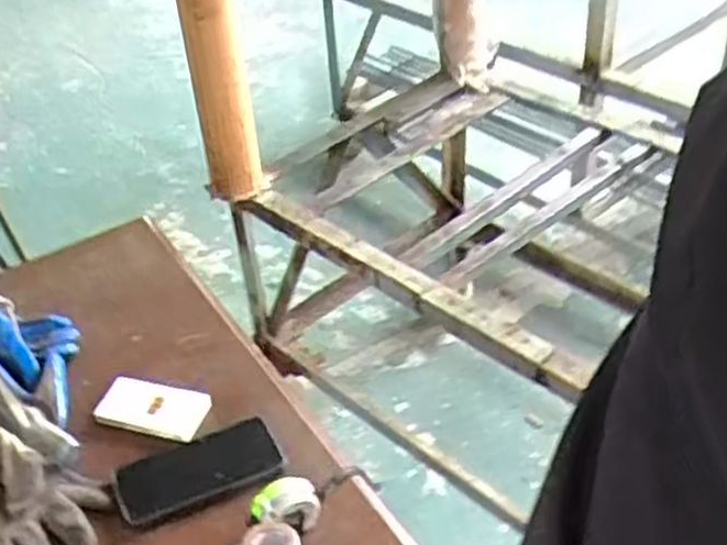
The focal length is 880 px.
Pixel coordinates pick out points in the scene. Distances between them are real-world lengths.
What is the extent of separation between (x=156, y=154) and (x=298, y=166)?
1.207m

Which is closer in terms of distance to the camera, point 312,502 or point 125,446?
point 312,502

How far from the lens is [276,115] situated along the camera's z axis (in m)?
2.909

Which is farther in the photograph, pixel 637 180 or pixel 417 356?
pixel 637 180

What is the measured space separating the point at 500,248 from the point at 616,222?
975 millimetres

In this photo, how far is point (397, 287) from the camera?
1390 millimetres

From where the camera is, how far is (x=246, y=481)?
78.8 centimetres

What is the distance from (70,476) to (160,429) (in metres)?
0.098

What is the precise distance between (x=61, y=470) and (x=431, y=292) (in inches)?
25.13

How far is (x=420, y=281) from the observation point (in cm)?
134.7

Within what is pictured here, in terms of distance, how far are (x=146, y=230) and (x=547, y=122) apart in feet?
4.740

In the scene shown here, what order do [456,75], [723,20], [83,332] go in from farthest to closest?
1. [723,20]
2. [456,75]
3. [83,332]

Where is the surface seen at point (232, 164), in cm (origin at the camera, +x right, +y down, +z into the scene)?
(-21.4, -17.7, 143.5)

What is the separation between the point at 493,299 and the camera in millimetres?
2142

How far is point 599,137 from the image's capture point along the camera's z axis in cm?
161.5

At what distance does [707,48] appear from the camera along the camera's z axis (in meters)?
2.124

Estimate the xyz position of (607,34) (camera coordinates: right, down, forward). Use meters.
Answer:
(0.467, -0.456, 1.755)

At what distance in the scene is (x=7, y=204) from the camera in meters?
2.636

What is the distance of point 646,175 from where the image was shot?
236.3 cm

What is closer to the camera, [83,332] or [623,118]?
[83,332]

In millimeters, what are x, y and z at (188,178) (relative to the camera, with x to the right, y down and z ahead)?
(-528, -284, 2639)

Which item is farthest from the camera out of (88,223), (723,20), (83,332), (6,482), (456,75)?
(88,223)

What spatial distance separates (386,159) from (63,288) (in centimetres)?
72.1
